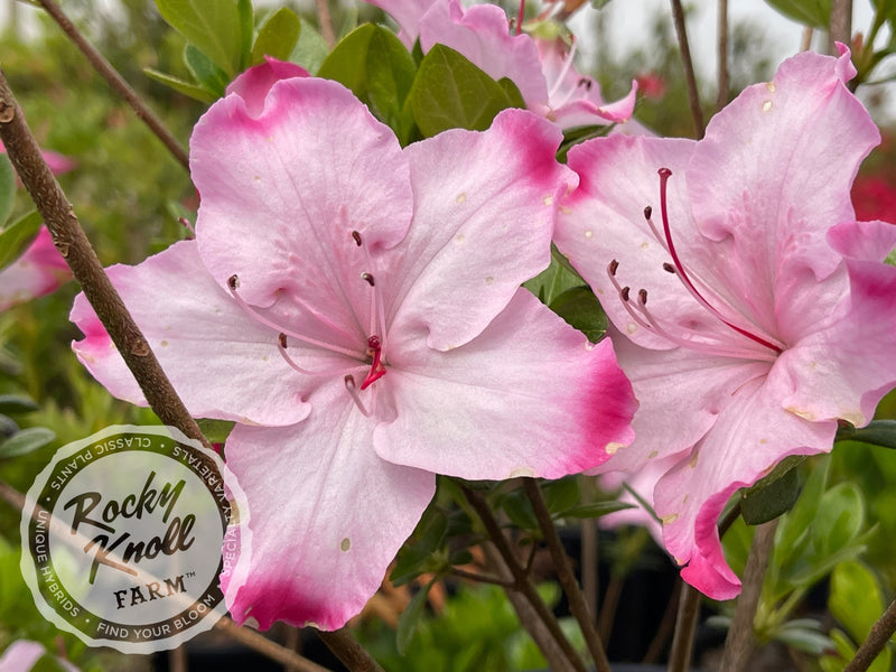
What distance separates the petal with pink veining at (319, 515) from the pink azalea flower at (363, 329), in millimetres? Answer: It's about 33 millimetres.
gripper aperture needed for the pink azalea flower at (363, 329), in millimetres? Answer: 71 millimetres, roughly.
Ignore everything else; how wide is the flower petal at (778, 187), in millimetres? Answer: I'd put it at 22 millimetres.
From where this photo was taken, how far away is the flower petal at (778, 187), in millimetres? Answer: 187 millimetres, roughly.
